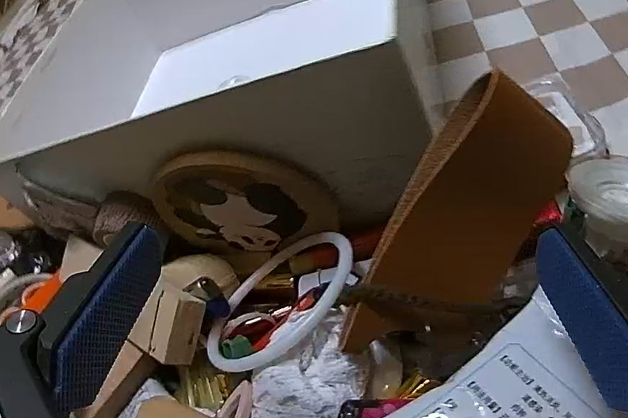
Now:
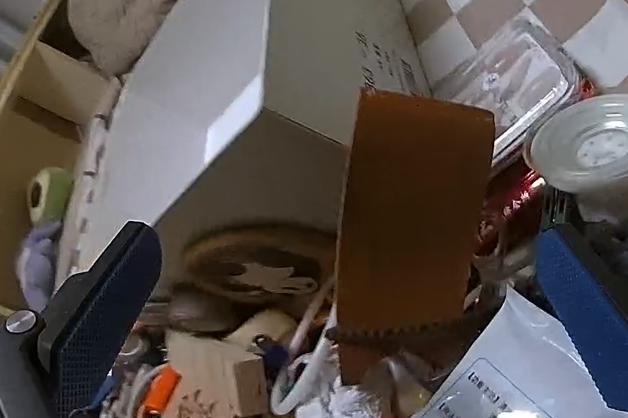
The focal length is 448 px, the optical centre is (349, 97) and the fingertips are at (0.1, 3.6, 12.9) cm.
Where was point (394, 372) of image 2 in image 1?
[376, 352]
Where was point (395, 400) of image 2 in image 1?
[371, 380]
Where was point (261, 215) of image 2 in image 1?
[275, 147]
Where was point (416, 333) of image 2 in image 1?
[442, 311]
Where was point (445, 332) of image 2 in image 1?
[462, 316]
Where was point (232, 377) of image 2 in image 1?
[171, 317]
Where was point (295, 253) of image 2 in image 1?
[293, 200]
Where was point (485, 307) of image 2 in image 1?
[510, 300]
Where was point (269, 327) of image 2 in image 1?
[214, 273]
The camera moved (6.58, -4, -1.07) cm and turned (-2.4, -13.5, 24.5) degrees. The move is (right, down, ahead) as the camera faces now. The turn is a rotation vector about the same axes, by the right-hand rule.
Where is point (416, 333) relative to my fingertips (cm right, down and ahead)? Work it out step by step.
Same point in image 1: (442, 311)
Lens distortion: large, but it has little effect on this depth
Without the rotation = (442, 311) rotated by (2.4, 13.5, -24.5) degrees = (641, 224)
Shift in x = 641 − 416 = 225 px
Pixels from centre = 641 − 349 = 292 px
Depth = (focal length × move right − pixels from centre × move ahead) / shift = (448 × 6.58 − 292 × (-1.07)) / 225 = (2947.84 − (-312.44)) / 225 = 3260.28 / 225 = 14.5 cm
Right of the camera ≈ 2.4 cm
Down from the camera ≈ 8.6 cm
From the fingertips = (right, down, depth) − fingertips = (2.4, 8.6, 14.5) − (0.1, 3.6, 12.9) = (2.3, 5.0, 1.6) cm
Would closing now pinch that exact spot? no
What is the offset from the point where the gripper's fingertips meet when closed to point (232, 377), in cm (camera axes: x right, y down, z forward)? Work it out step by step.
Same point in image 1: (171, 317)
Lens distortion: too large to triangulate
Estimated depth ≈ 18.9 cm
Right of the camera ≈ -6.0 cm
Down from the camera ≈ 14.3 cm
From the fingertips = (right, down, depth) − fingertips = (-6.0, 14.3, 18.9) − (0.1, 3.6, 12.9) = (-6.1, 10.7, 6.0) cm
Would closing now pinch that exact spot? no
